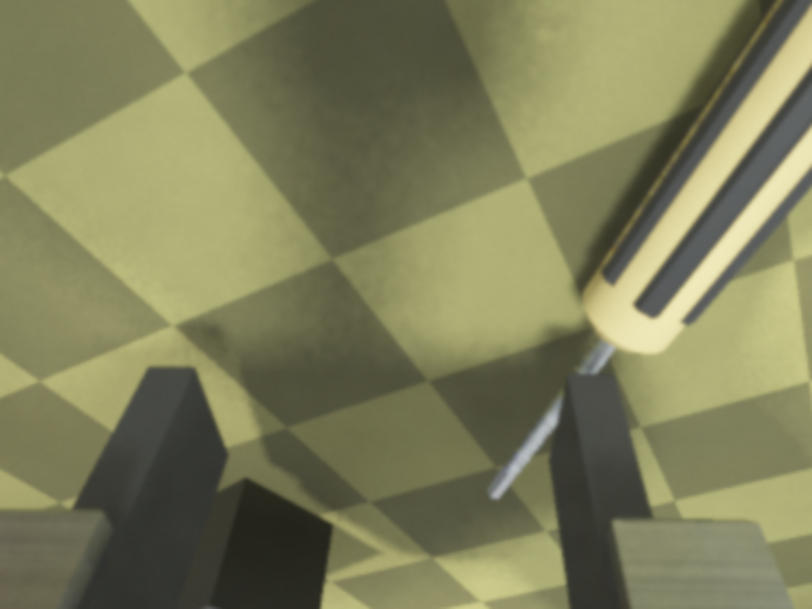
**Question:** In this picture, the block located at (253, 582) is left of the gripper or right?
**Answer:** Should be left.

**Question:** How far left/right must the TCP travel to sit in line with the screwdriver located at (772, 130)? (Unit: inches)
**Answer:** About 1.9 in to the right, I think.

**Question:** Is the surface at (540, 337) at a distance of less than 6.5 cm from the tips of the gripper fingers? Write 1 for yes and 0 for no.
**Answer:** 1

